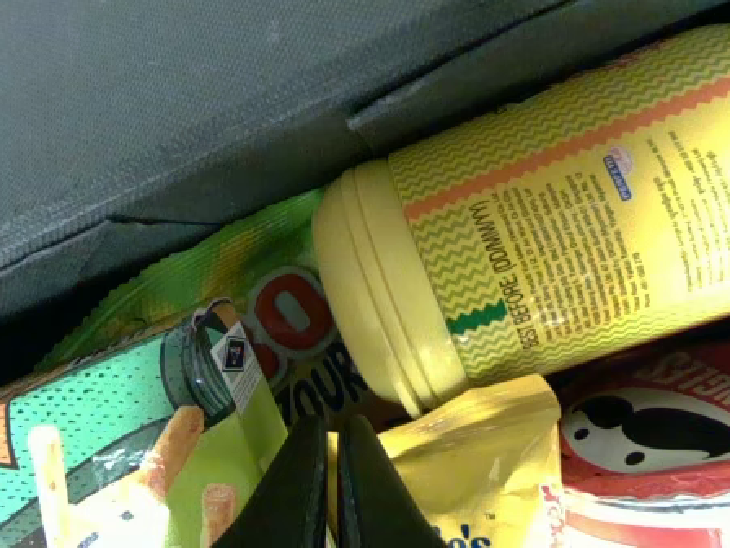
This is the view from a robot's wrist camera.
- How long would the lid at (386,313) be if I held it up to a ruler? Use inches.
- around 1.8 inches
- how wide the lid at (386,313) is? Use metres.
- around 0.019 metres
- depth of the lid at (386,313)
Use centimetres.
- around 9.5 centimetres
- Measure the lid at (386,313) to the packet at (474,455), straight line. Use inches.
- around 1.2 inches
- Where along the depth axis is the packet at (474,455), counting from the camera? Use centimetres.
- around 9.7 centimetres
